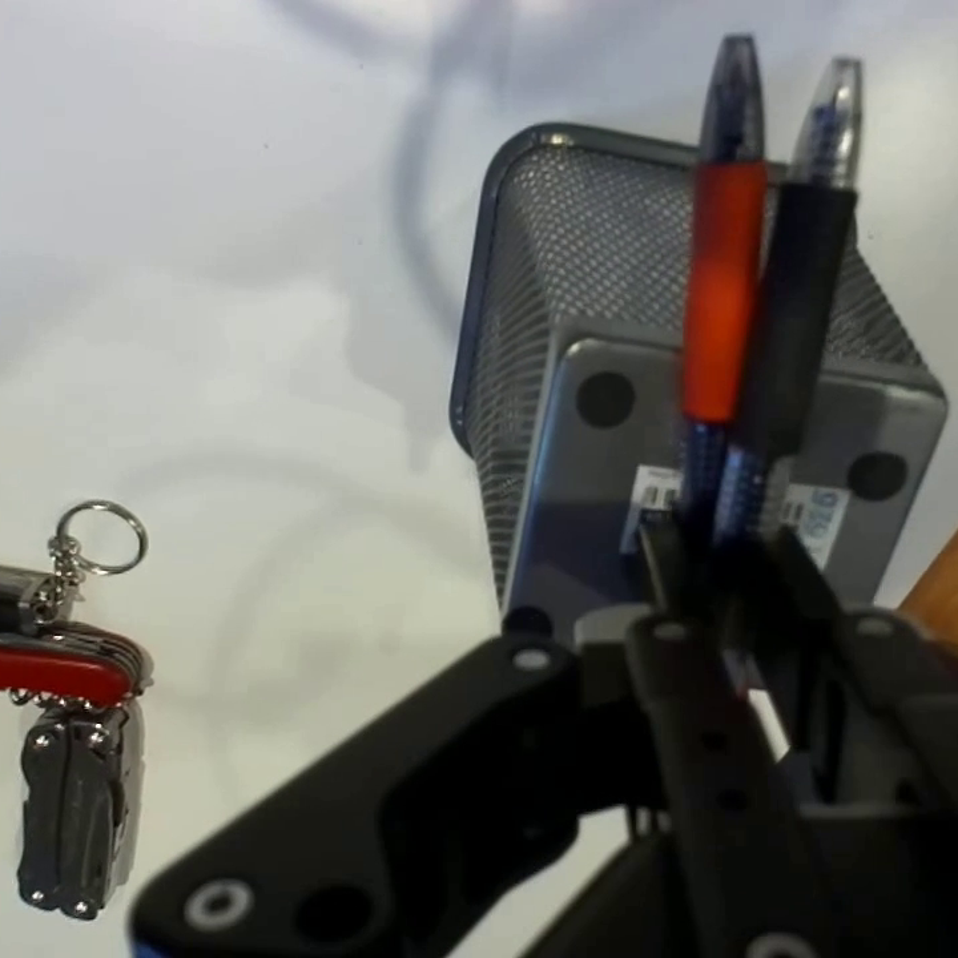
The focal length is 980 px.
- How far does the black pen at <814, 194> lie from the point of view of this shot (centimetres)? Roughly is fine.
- Relative to the camera, the black pen at <814, 194> sits at a depth of 14 cm.
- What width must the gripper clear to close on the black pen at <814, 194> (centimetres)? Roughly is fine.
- The black pen at <814, 194> is approximately 1 cm in width.
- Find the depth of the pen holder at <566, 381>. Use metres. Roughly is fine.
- Seen from the camera, the pen holder at <566, 381> lies at a depth of 0.16 m.
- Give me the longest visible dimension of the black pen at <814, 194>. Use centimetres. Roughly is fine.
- The longest side of the black pen at <814, 194> is approximately 7 cm.
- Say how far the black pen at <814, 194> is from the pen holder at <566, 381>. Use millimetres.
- The pen holder at <566, 381> lies at a distance from the black pen at <814, 194> of about 47 mm.
